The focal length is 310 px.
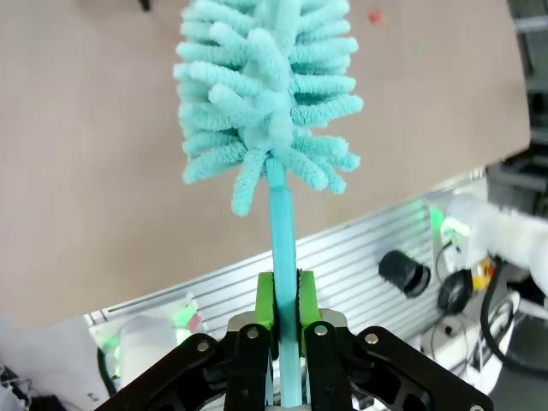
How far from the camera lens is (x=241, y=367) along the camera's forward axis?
87 mm

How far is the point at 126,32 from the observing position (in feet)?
1.094

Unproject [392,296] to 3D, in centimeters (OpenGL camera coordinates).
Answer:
(30.0, -21.9, -72.4)

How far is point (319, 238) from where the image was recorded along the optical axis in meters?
0.627

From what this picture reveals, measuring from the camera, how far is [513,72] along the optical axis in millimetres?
527

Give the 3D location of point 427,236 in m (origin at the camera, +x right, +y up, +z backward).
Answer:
(0.392, -0.068, -0.722)

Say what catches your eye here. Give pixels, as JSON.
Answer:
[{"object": "duster", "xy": [266, 86]}]

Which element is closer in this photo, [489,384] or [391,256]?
[391,256]

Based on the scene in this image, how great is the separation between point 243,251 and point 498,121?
0.612 m

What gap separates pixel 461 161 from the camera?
530mm

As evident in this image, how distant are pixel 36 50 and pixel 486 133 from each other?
0.826 metres

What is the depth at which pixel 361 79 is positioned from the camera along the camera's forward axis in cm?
43.6

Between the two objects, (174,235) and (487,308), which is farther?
(487,308)

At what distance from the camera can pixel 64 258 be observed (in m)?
0.378

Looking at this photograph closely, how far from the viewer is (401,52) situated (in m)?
0.444

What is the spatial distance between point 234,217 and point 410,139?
323 millimetres

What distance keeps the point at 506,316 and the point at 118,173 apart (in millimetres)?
1158

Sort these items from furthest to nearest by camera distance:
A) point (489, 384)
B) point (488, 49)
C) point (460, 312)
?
point (489, 384) → point (460, 312) → point (488, 49)
